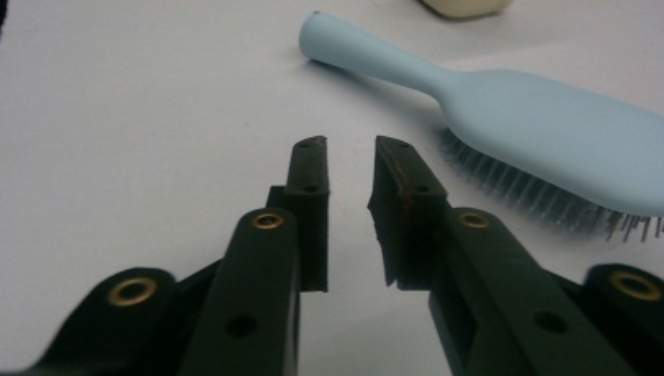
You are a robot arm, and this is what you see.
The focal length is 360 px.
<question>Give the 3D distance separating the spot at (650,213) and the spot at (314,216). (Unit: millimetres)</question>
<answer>about 147 millimetres</answer>
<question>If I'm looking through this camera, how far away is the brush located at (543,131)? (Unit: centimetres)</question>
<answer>about 16.3 centimetres</answer>
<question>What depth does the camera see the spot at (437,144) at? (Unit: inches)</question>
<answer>about 8.2 inches</answer>
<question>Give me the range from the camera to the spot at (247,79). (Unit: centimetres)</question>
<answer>about 23.5 centimetres</answer>
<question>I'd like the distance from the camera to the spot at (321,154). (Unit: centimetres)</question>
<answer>about 10.4 centimetres</answer>
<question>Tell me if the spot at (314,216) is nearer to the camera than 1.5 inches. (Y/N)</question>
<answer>N</answer>
